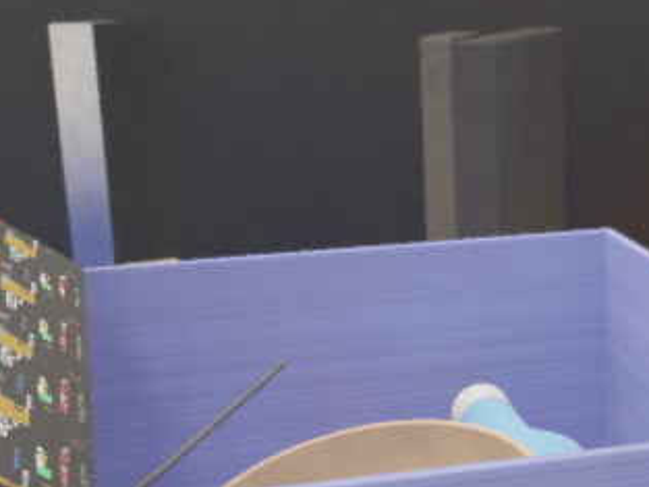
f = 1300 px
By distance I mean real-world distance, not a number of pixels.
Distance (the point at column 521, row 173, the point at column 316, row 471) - 183.4 cm
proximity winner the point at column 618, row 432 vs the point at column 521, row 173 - the point at column 618, row 432
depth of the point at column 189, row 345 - 65.3 cm
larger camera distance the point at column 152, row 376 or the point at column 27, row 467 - the point at column 152, row 376
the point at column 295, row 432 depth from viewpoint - 66.9 cm
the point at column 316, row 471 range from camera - 53.2 cm
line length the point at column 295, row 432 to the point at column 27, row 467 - 28.1 cm
